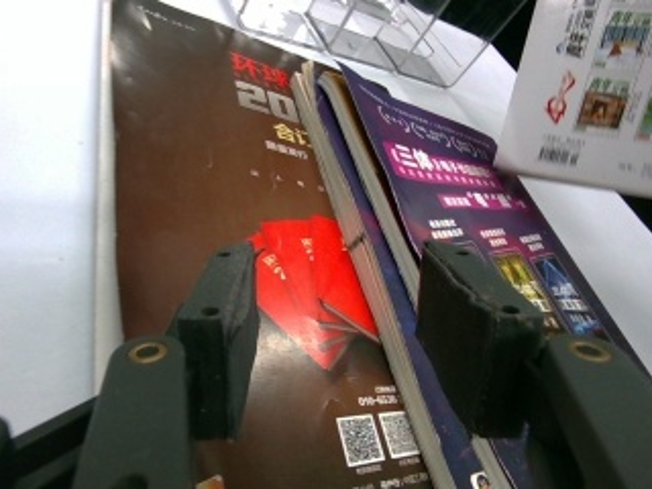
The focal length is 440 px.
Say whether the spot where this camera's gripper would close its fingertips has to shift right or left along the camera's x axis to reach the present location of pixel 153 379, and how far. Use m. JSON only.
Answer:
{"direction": "left", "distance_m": 0.028}

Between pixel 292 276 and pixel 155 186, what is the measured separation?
66mm

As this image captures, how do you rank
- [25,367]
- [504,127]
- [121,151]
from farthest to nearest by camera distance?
[504,127]
[121,151]
[25,367]

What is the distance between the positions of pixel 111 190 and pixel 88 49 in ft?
0.303

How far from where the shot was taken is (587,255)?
38.2 centimetres

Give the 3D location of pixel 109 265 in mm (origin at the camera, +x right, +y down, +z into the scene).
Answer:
(-74, 7, 147)

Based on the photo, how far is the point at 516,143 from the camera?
0.333m

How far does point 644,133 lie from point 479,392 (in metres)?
0.311

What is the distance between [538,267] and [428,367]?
135mm

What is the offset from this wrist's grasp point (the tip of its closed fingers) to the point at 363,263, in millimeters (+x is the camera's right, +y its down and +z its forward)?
(14, 2, 94)

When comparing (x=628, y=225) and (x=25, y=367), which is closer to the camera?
(x=25, y=367)

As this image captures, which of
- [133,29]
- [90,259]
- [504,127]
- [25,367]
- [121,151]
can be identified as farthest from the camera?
[504,127]

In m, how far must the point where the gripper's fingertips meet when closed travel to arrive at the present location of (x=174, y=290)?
0.069

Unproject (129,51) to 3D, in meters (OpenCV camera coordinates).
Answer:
(-0.098, -0.096, 0.213)

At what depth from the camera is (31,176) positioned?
15.4 centimetres

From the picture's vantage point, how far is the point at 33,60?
0.185 metres

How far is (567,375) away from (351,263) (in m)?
0.150

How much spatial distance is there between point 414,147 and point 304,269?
12.8 cm

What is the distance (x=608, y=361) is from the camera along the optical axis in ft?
0.217

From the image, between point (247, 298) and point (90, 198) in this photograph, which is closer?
point (247, 298)

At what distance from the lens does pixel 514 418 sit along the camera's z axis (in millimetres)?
79

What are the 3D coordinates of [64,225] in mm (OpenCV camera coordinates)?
(-92, -7, 150)

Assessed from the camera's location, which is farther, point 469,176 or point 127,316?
point 469,176

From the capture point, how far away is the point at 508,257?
0.265 m

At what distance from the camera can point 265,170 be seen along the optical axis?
8.52 inches

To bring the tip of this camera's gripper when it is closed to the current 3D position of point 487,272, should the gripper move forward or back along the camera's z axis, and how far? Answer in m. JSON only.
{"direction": "back", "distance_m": 0.025}

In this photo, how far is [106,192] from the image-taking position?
162 millimetres
